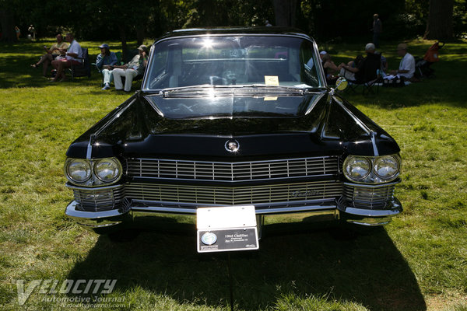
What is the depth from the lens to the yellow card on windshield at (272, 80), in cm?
446.5
